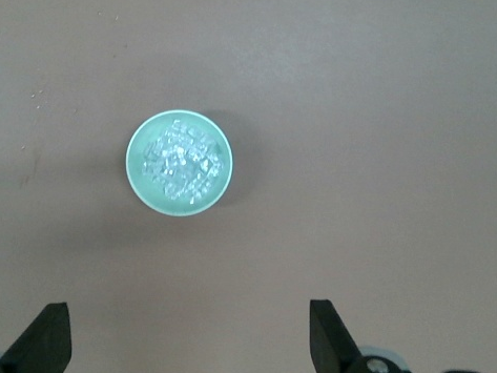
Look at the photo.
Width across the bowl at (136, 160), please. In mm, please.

For the bowl at (136, 160), the width is 137 mm.

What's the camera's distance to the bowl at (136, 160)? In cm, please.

From the lens, the bowl at (136, 160) is about 53.2 cm away.

